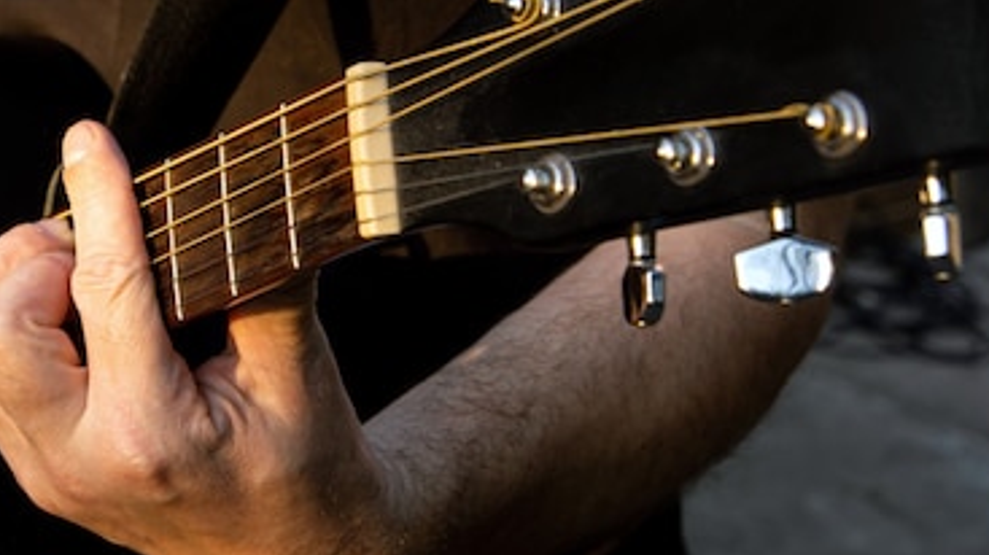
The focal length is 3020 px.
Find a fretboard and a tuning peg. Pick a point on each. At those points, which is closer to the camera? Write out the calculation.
Fretboard: pixel (198, 270), depth ≈ 82.7 cm
Tuning peg: pixel (939, 227), depth ≈ 67.8 cm
Comparison: 67.8 < 82.7
Closer to the camera: tuning peg
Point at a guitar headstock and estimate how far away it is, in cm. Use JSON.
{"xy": [742, 52], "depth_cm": 70.8}
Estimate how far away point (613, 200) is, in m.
0.741
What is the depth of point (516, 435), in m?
0.889
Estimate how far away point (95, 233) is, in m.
0.829
